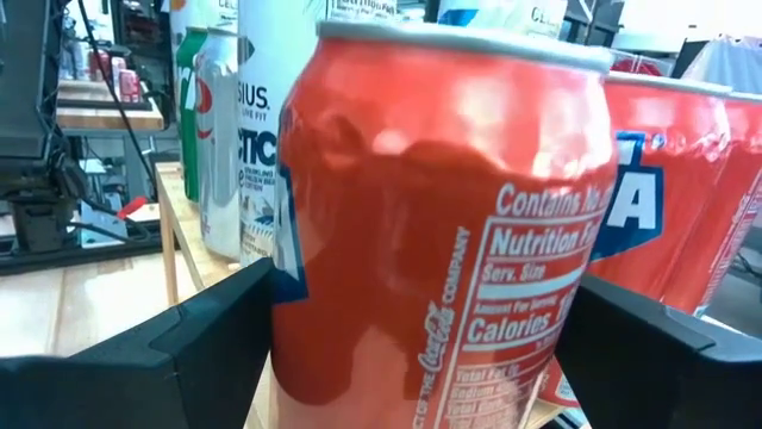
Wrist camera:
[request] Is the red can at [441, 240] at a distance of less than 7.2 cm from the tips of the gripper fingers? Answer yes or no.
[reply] Yes.
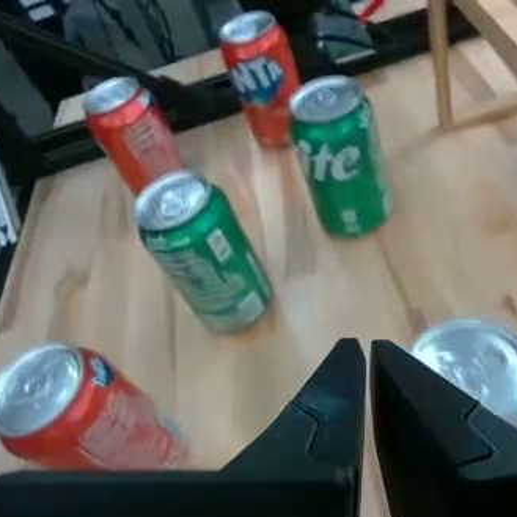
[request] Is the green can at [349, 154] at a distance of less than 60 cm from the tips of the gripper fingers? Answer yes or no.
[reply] Yes.
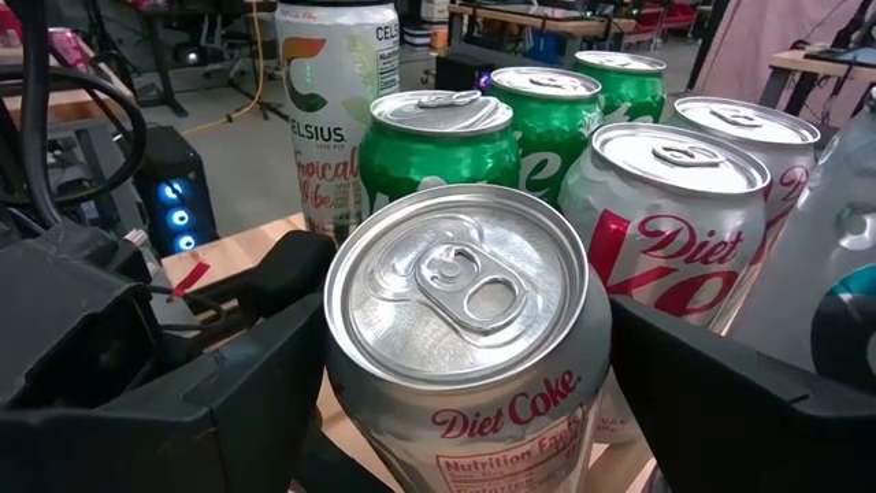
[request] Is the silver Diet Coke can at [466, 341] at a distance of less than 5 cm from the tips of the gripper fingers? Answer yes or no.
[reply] Yes.
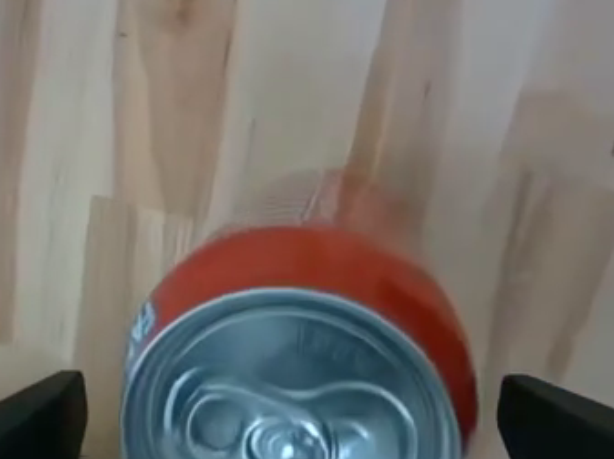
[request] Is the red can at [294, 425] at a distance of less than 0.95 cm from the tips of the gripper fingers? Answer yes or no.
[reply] No.
